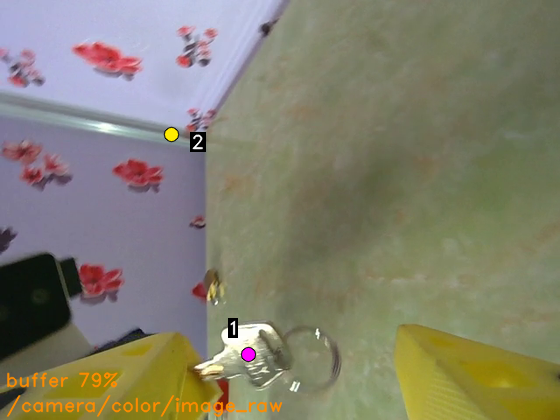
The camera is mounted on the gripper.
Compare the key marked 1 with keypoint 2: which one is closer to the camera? The key marked 1 is nearer the lens.
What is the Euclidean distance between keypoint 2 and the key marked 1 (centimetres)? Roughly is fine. Roughly 87 centimetres in a straight line.
